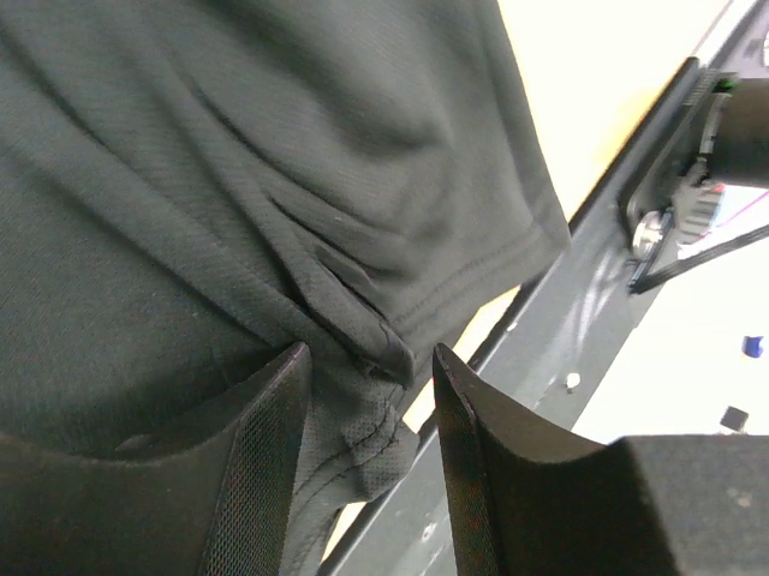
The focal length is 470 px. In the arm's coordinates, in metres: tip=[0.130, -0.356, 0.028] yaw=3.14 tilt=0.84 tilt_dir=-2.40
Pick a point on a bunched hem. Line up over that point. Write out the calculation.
Bunched hem: at (361, 396)
Where the gripper would land: (356, 346)
Gap right in the image ~ 0.000 m
Gap up in the image ~ -0.018 m
Image right, in the arm's axes = (cos(yaw), sin(yaw)) = (cos(3.14), sin(3.14)) = (-1.000, 0.002)
Image up, in the arm's axes = (-sin(yaw), cos(yaw)) = (-0.002, -1.000)
Move = gap right * image right + gap up * image up = 0.000 * (-1.000, 0.002) + (-0.018) * (-0.002, -1.000) = (0.000, 0.018) m
New position = tip + move = (0.130, -0.356) + (0.000, 0.018) = (0.130, -0.338) m
Length of the move = sqrt(0.000**2 + 0.018**2) = 0.018 m
Already lined up (within 0.02 m)? 0.018 < 0.02, so yes
